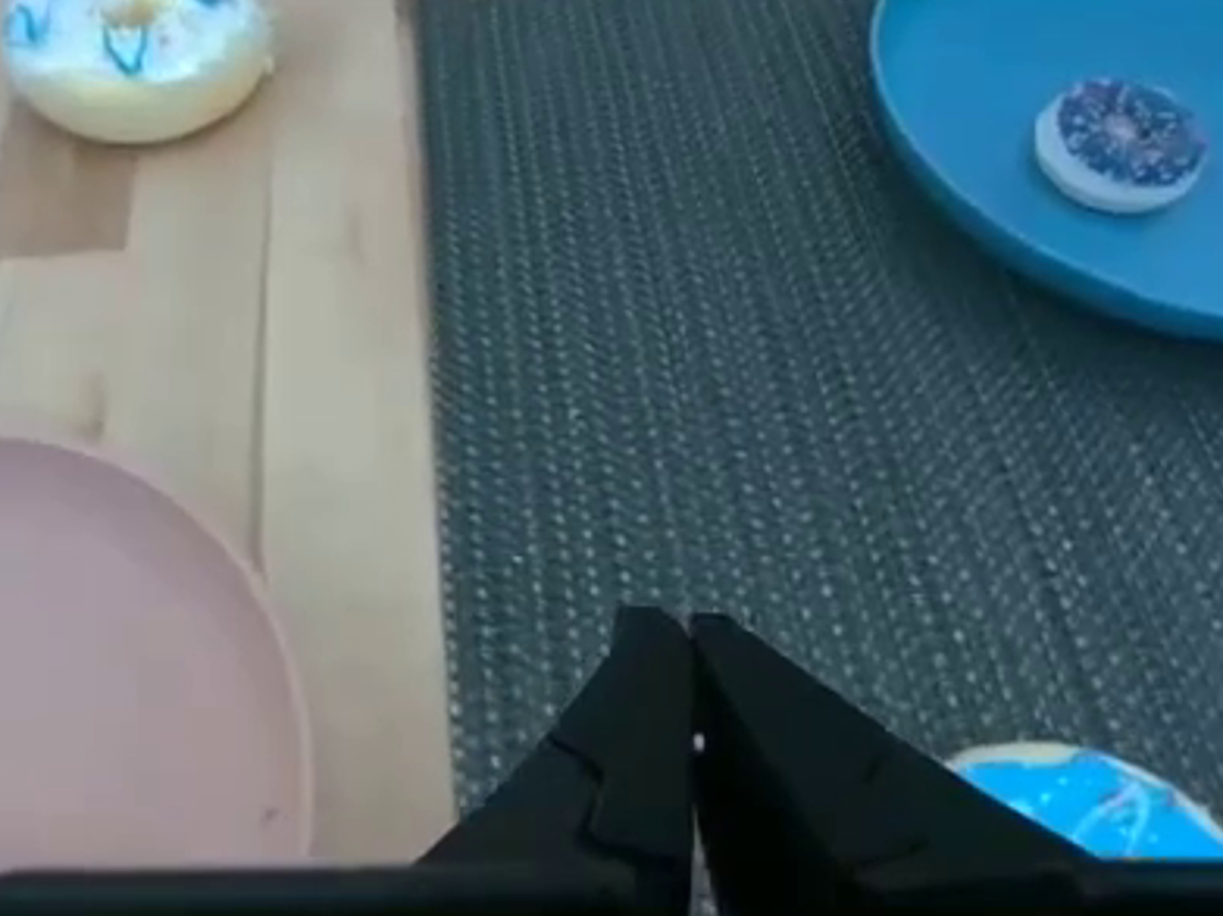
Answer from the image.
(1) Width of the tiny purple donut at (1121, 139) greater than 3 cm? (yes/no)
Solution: Yes
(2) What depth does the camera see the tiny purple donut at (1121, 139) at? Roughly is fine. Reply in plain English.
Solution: The tiny purple donut at (1121, 139) sits 32 cm from the camera.
